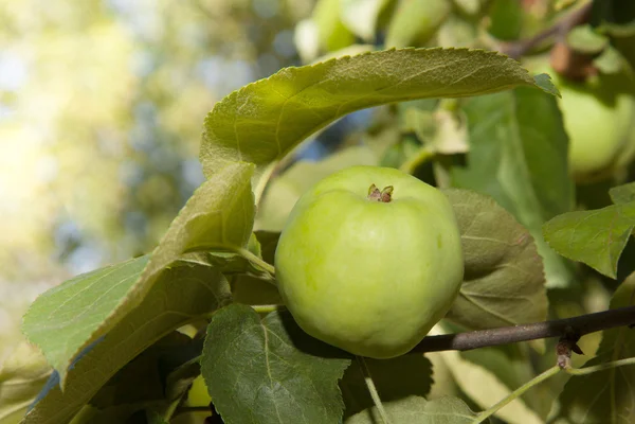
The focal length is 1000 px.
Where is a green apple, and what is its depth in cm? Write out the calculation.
Location: (370, 260)
Edge pixels: (328, 342), (411, 175)
Size in the image = √((411 - 328)² + (342 - 175)²) = 186 px
True size ≈ 5.6 cm
Depth = focal length × true size / size in the image = 1000 × 5.6 / 186 = 30.1 cm
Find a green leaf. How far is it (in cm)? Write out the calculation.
Location: (343, 93)
Edge pixels: (203, 135), (514, 62)
Size in the image = √((514 - 203)² + (135 - 62)²) = 319 px
True size ≈ 10.1 cm
Depth = focal length × true size / size in the image = 1000 × 10.1 / 319 = 31.7 cm
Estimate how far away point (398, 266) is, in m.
0.294
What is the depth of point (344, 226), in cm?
29.8
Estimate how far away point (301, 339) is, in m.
0.324
